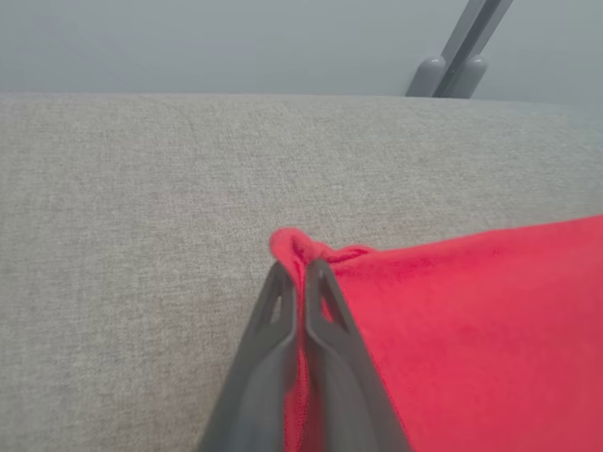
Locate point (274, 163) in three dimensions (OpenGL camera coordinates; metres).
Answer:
(-0.012, 0.029, -0.189)

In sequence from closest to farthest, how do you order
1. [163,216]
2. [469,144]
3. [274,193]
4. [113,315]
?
[113,315] → [163,216] → [274,193] → [469,144]

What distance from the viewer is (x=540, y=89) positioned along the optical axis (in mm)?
667

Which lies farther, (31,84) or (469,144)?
(31,84)

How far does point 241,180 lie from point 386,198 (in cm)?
6.8

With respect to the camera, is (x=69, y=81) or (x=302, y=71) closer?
(x=69, y=81)

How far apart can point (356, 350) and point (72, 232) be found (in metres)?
0.116

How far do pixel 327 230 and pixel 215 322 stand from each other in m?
0.061

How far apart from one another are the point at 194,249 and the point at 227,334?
0.036 m

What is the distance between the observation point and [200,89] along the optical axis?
0.491m

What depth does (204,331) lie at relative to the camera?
0.128 m

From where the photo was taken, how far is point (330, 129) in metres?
0.219

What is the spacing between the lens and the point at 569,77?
26.04 inches

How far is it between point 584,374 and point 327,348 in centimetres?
10.9

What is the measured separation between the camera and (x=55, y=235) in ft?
0.461

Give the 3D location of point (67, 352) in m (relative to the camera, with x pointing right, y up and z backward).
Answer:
(-0.069, -0.037, -0.116)

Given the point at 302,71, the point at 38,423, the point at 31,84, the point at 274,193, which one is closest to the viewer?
the point at 38,423

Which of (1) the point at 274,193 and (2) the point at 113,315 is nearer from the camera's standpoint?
(2) the point at 113,315

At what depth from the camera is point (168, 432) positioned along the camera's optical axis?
0.107m

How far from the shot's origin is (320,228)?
0.166 m

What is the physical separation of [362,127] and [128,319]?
161 mm

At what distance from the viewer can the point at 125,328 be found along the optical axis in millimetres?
124

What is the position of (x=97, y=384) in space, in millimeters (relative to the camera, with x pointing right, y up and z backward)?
(-58, -45, -112)
